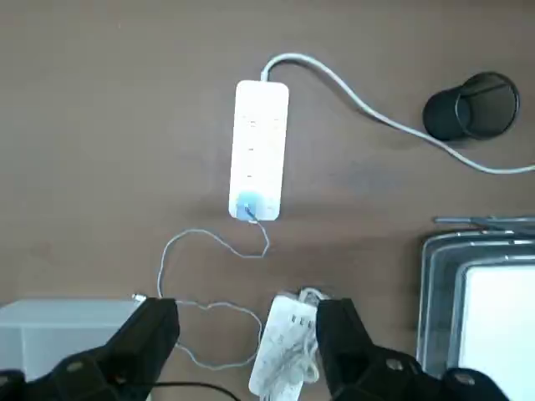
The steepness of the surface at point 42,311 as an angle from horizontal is 84 deg.
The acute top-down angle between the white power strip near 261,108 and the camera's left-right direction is 85 deg.
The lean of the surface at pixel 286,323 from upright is 81 deg.
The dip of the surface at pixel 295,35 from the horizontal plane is 0 deg.
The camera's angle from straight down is 8 deg.
